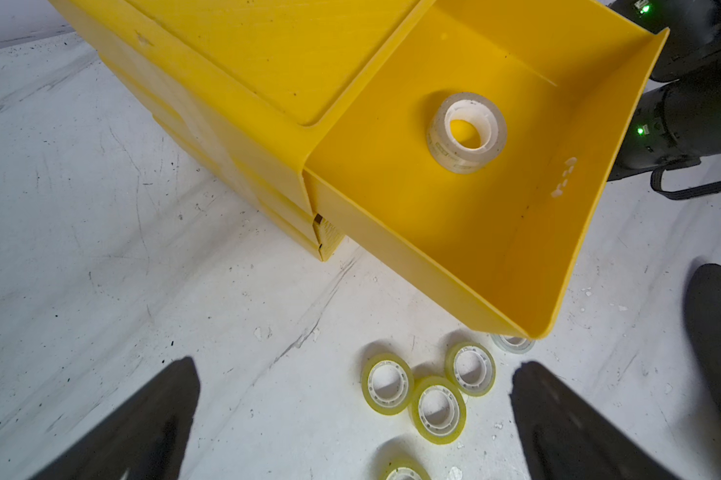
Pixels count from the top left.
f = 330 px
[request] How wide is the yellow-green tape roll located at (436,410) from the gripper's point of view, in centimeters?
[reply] 4.9 centimeters
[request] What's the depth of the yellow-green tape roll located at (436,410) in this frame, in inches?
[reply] 11.8 inches
